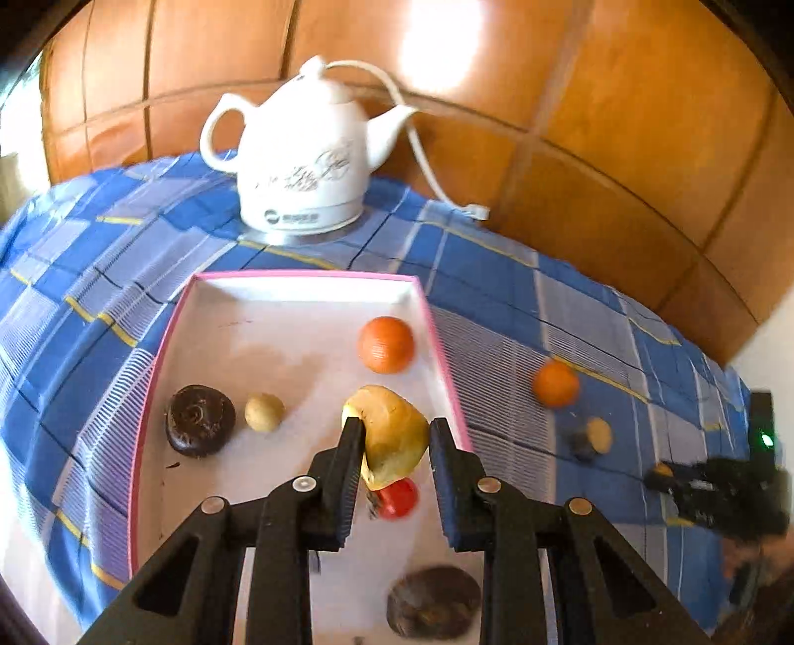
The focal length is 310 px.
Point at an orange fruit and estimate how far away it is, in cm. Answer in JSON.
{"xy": [386, 344], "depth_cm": 19.4}
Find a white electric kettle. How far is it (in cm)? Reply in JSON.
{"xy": [302, 164], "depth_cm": 23.4}
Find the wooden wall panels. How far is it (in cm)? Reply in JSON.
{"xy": [595, 124], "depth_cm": 26.7}
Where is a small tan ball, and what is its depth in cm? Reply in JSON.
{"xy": [265, 412], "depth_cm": 16.0}
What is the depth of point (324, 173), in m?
0.247
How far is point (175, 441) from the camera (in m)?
0.133
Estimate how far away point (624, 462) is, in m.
0.218
